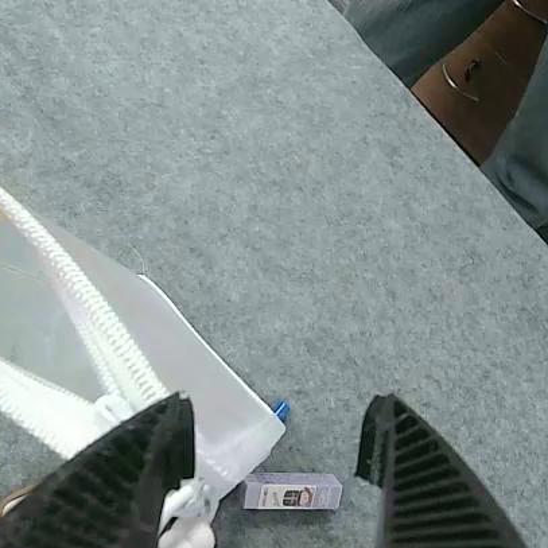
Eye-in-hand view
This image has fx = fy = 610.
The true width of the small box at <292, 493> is 2.0 centimetres.
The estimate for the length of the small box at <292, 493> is 6.0 centimetres.
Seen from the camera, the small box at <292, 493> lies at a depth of 35.3 centimetres.
